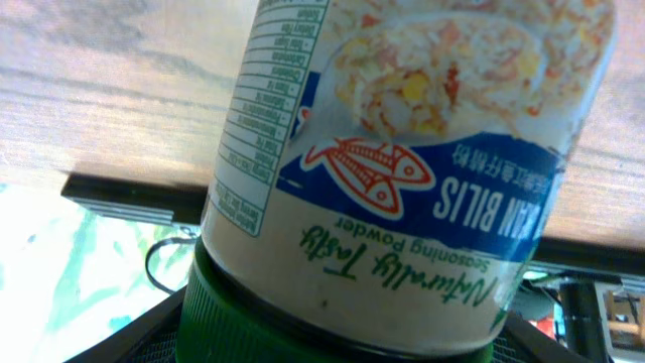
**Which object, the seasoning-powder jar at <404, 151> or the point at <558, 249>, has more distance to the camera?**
It's the point at <558, 249>.

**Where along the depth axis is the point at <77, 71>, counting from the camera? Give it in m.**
About 0.147 meters.

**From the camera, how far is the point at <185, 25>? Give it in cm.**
Roughly 11.4 centimeters from the viewpoint.

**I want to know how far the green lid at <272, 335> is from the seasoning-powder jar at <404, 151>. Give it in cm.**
Close to 3.8 centimeters.

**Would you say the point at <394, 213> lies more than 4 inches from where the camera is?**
nope

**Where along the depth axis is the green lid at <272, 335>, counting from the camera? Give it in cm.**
About 5.6 centimeters.

